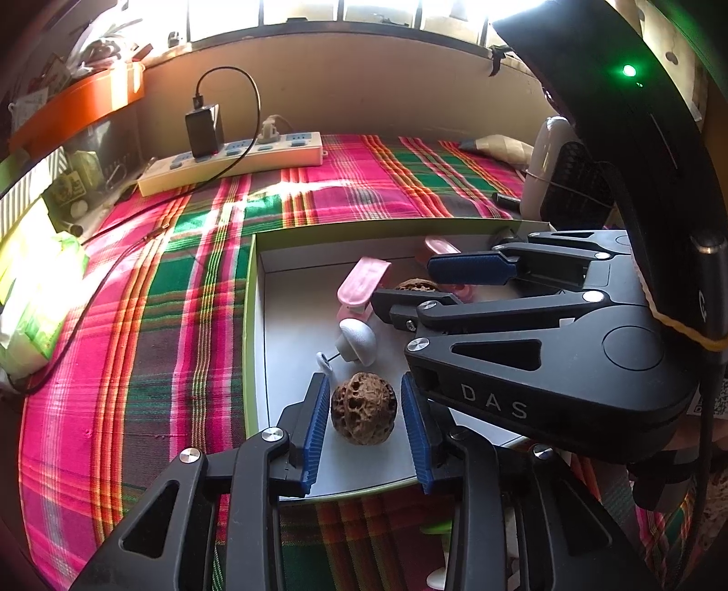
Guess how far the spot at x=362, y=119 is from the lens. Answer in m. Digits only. 0.440
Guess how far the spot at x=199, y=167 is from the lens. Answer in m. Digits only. 0.269
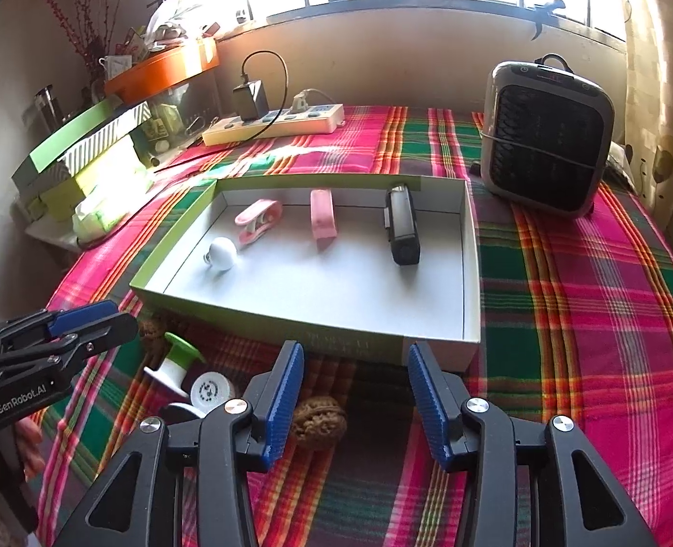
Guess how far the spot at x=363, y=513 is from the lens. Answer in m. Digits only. 0.110
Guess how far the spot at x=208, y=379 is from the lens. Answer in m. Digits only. 0.154
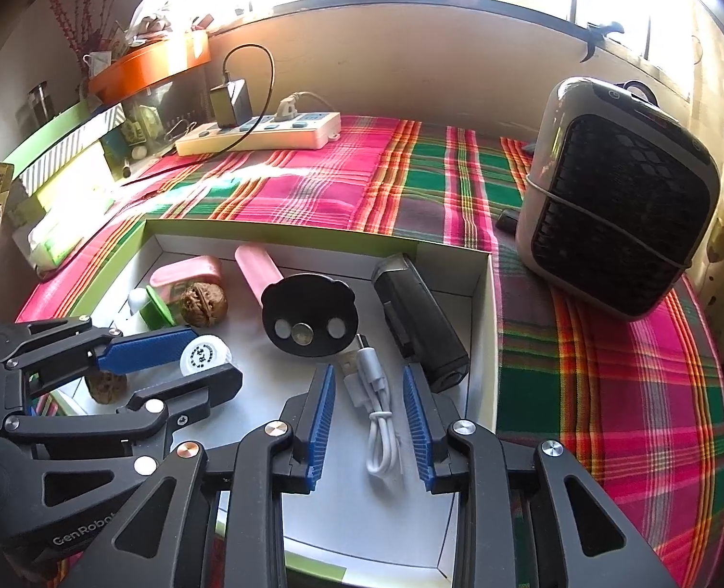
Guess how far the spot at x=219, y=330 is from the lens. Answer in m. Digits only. 0.155
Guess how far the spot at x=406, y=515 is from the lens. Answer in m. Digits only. 0.095
